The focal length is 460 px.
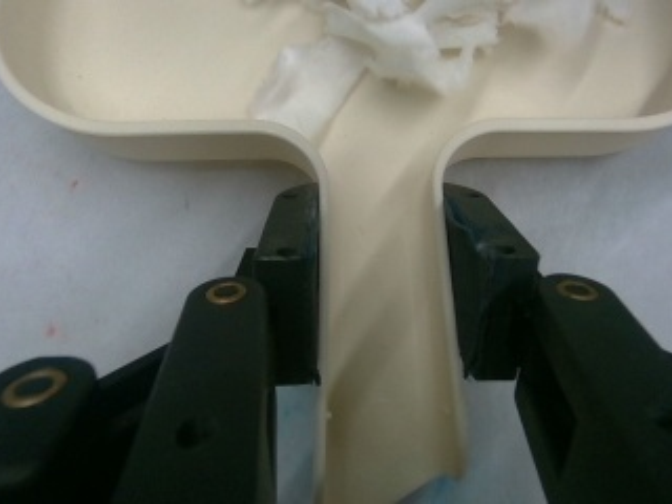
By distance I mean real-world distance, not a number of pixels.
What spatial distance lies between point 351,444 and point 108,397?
0.161 ft

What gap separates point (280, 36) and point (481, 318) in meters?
0.09

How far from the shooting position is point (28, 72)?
0.337ft

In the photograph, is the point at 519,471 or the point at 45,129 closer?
the point at 519,471

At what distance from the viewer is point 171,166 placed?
0.397 ft

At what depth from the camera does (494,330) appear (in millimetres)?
76

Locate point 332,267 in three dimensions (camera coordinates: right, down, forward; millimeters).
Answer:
(-1, 3, 101)

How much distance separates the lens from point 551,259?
0.373ft

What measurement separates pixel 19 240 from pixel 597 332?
130 mm

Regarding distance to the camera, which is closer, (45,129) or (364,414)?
(364,414)

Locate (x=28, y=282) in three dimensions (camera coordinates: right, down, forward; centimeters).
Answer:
(-7.7, 0.8, 11.6)

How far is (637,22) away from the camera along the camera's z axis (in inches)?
4.49

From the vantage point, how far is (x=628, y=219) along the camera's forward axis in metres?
0.12

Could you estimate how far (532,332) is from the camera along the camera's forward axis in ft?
0.24

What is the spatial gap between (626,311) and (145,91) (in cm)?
11.3

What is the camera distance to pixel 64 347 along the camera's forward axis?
11.2 centimetres

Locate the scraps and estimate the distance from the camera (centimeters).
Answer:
[400, 43], 10.6 centimeters
